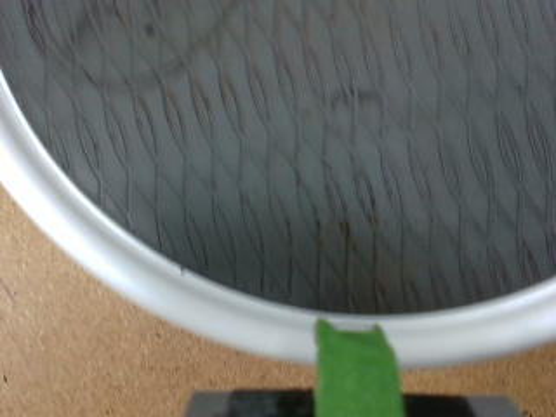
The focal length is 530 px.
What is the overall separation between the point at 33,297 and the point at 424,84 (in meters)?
0.31

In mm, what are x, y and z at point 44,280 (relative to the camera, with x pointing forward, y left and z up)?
(365, 166, -50)

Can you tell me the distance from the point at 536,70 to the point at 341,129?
0.07 m

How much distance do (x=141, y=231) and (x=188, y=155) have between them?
0.03 meters

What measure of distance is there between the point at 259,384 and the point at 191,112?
0.25 meters

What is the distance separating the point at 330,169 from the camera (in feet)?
0.59

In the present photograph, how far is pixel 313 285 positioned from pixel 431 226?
0.04 metres

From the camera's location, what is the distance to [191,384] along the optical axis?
0.37m

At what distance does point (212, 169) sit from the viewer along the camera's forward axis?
181 mm

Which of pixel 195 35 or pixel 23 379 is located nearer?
pixel 195 35

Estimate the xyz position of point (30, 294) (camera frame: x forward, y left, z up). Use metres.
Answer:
(0.366, 0.176, -0.059)

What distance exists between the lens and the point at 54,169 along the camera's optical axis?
7.07 inches

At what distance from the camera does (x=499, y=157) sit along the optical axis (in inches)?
7.05

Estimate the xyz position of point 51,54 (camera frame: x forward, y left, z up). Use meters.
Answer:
(0.179, 0.079, 0.051)

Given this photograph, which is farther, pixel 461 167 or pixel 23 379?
pixel 23 379

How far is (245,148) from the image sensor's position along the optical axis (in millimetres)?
181

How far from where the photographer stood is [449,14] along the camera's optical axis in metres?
0.18

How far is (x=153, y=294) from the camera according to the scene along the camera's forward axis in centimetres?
17.5

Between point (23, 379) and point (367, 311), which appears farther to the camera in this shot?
point (23, 379)

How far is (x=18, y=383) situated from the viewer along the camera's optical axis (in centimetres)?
37.2

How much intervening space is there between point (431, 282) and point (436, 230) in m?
0.02
